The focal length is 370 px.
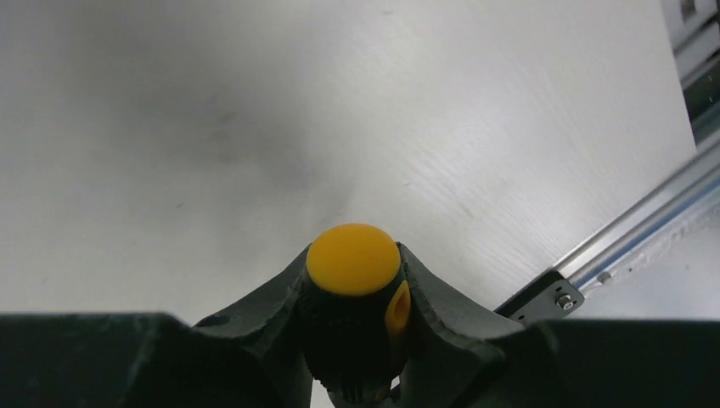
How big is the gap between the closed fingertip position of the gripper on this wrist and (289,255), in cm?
7.0

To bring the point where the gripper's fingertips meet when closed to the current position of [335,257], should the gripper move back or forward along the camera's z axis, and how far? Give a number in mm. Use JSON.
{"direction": "back", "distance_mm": 48}

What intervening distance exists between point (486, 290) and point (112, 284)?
251mm

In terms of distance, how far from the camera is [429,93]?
0.17 metres

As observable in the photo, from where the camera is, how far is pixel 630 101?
8.26 inches

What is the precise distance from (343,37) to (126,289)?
0.17 metres

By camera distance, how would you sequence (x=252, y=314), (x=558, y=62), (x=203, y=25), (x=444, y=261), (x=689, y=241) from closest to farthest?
(x=252, y=314) < (x=203, y=25) < (x=558, y=62) < (x=444, y=261) < (x=689, y=241)

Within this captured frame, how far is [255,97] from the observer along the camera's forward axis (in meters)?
0.15

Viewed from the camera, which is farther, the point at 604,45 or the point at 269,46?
the point at 604,45

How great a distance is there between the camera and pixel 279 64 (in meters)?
0.15

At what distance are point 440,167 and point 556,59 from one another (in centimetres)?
7.7

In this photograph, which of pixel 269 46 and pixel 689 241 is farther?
pixel 689 241

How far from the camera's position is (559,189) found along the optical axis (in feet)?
0.78

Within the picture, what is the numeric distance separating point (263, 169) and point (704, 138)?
305 millimetres

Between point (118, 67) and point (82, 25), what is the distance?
15mm

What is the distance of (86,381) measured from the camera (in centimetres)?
2.9

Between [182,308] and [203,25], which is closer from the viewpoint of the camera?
[203,25]

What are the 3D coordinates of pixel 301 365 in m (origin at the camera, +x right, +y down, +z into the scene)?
(-0.015, 0.045, 0.099)

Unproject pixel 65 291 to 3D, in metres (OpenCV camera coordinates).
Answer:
(-0.146, 0.047, 0.182)

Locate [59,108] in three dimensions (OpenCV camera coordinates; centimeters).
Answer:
(-11.0, -3.4, 13.6)

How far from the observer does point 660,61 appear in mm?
199

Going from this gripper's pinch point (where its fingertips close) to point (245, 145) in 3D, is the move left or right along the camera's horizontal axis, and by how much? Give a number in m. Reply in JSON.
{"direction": "left", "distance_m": 0.048}

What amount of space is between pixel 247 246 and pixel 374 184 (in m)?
0.07

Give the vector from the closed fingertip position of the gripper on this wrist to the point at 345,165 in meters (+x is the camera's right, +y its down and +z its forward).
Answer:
(-0.004, -0.035, 0.034)

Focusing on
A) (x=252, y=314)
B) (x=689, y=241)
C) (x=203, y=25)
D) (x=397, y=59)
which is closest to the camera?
(x=252, y=314)

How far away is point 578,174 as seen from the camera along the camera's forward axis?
0.23 meters

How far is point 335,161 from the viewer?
18.1cm
